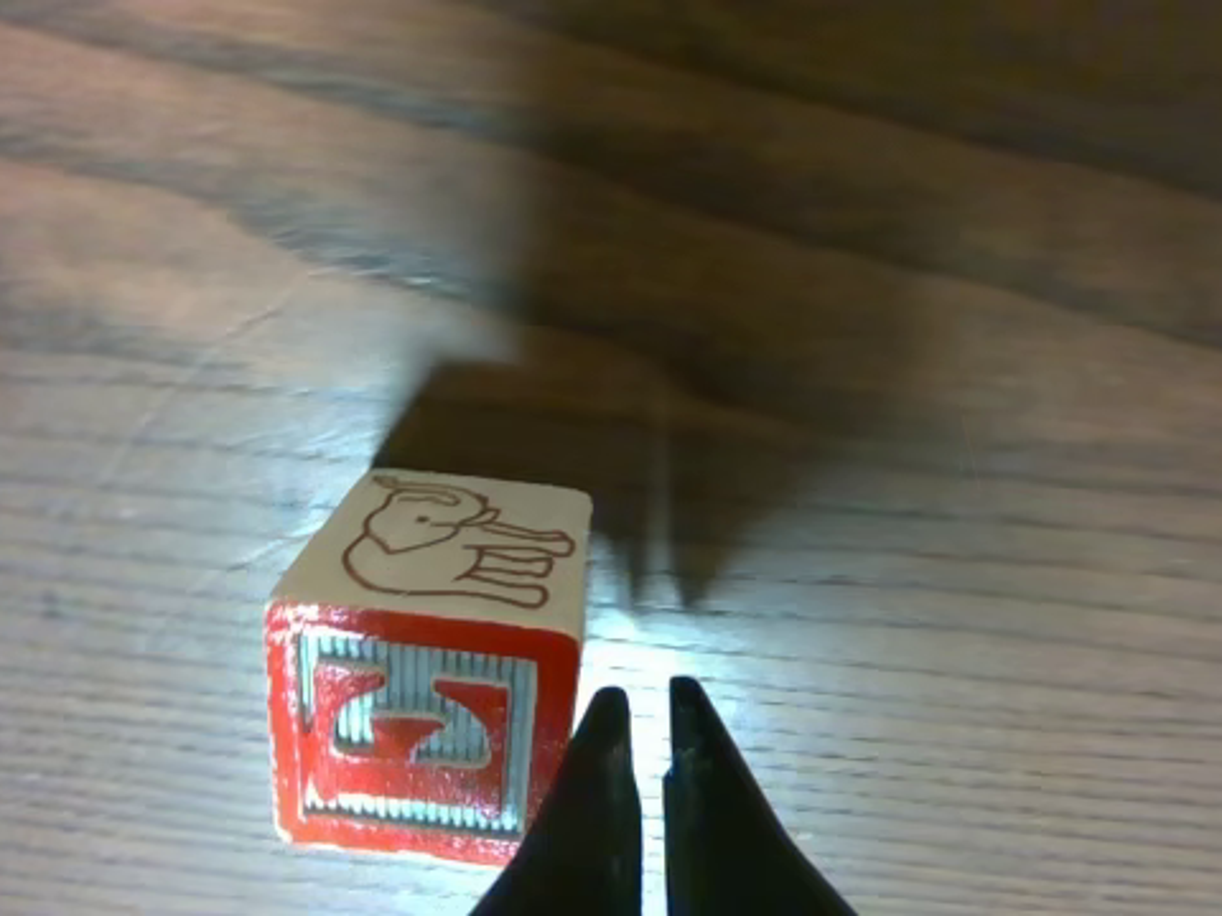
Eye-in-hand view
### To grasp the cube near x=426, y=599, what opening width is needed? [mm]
The cube near x=426, y=599: about 29 mm.

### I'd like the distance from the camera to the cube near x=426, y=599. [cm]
Close to 7.8 cm.

